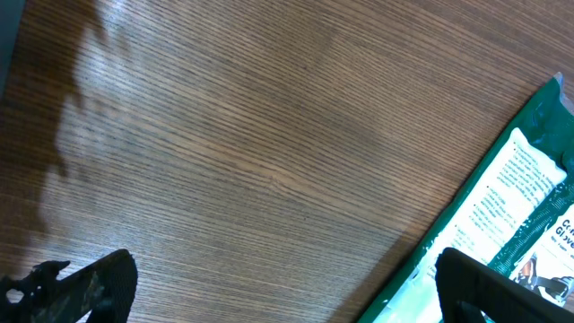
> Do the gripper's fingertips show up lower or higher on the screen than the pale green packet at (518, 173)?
In the shot, the gripper's fingertips appear lower than the pale green packet at (518, 173).
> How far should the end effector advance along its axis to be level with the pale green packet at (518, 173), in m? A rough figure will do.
Close to 0.10 m.
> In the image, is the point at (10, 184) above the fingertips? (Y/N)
Y.
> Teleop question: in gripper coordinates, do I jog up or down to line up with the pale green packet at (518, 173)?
It's down in the gripper's frame.
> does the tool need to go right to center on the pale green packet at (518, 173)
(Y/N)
Y
